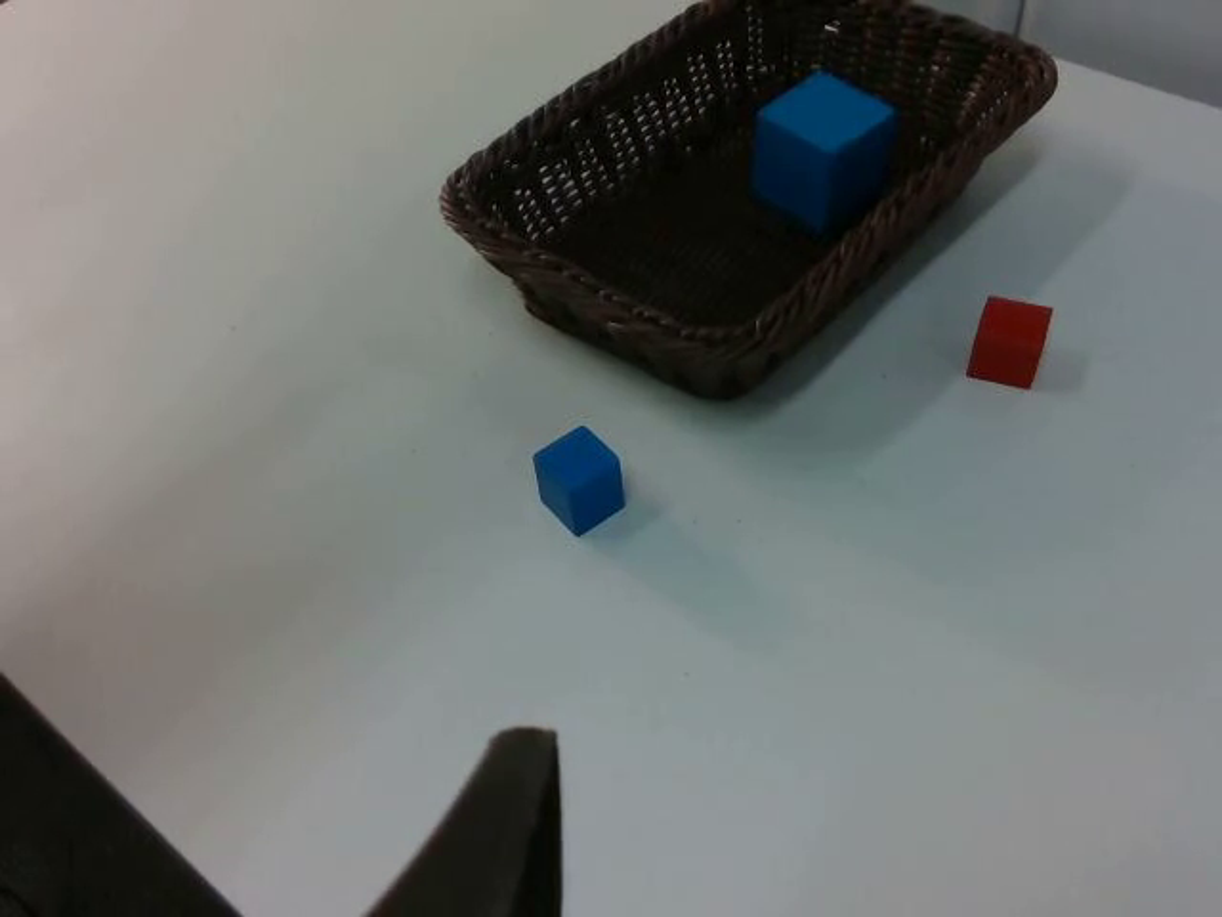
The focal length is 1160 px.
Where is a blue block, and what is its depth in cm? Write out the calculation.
Position in the image: (825, 134)
Edges: (756, 118), (885, 185)
Span in the image = √((885 − 756)² + (185 − 118)²) = 145 px
Real span ≈ 7.8 cm
Distance = focal length × real span ÷ span in the image = 1160 × 7.8 ÷ 145 = 62.4 cm
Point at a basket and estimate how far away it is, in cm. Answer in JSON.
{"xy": [613, 205], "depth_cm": 63.6}
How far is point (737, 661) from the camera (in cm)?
45.7
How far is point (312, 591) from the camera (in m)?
0.493
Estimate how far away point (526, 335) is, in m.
0.593
